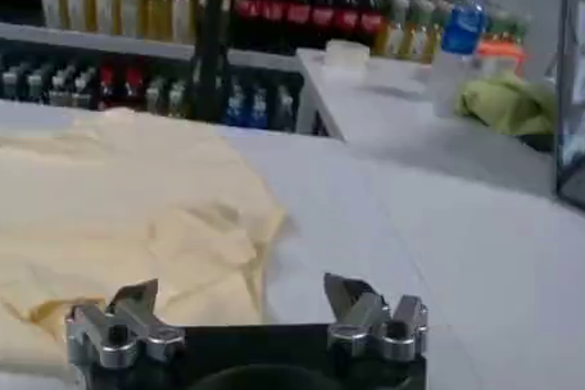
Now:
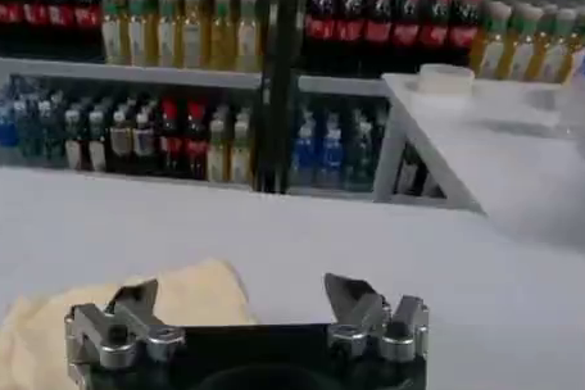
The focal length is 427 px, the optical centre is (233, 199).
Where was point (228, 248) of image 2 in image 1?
[137, 151]
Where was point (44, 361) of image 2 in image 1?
out of view
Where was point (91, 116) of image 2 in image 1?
[30, 78]
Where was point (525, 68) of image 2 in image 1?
[420, 54]
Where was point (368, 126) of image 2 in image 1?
[290, 99]
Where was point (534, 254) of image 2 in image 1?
[371, 166]
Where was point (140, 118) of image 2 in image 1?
[79, 83]
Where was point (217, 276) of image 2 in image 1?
[125, 166]
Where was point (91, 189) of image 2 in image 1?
[25, 110]
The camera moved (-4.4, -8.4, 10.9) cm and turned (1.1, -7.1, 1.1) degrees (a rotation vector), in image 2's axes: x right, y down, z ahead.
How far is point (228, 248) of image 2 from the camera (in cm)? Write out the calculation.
Match in image 1: (137, 151)
Lens distortion: small
With the camera's turn undone = (137, 151) rotated by (-1.1, 7.1, -1.1) degrees = (191, 161)
Disparity in y = 161 - 248 = -87 px
Pixels from centre = 161 - 199 = -38 px
Depth = (focal length × move down - pixels from centre × move ahead) / disparity = (427 × (-8.4) - (-38) × 10.9) / (-87) = (-3586.8 - (-414.2)) / (-87) = -3172.6 / (-87) = 36.5 cm
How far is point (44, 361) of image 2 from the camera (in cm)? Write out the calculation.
Match in image 1: out of view, so can't triangulate
Depth by eye ≈ 26.2 cm
